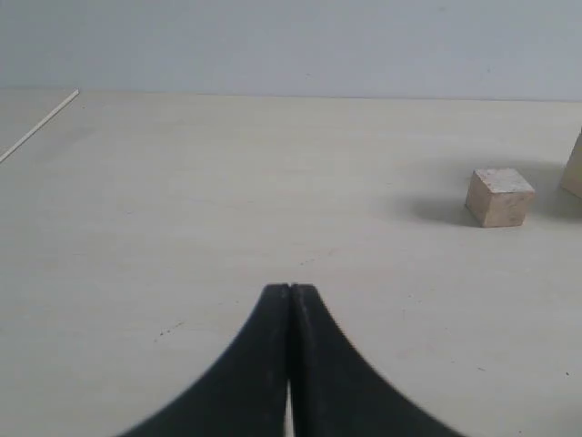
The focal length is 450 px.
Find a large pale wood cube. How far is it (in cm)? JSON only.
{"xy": [570, 182], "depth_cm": 46.2}
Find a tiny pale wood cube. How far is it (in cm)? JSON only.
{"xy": [500, 196], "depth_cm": 39.9}
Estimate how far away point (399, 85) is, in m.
0.650
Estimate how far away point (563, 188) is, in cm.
47.1
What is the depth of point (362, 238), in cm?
40.8
